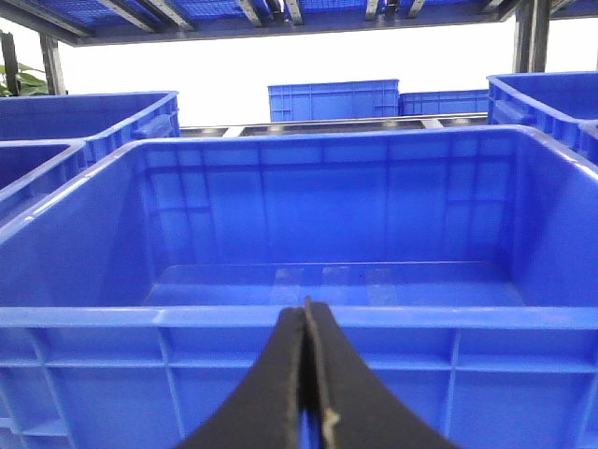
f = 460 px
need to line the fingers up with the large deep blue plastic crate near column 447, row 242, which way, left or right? The lateral correction needed for the large deep blue plastic crate near column 447, row 242 is to the right.
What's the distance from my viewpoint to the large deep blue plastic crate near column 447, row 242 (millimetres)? The large deep blue plastic crate near column 447, row 242 appears at a camera distance of 531 mm.
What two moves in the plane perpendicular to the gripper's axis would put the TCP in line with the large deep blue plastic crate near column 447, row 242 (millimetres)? The sideways and vertical offset from the gripper's axis to the large deep blue plastic crate near column 447, row 242 is 168 mm to the right and 146 mm down.
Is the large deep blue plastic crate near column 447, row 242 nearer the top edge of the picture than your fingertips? Yes.
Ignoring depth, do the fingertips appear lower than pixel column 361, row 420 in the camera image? No.
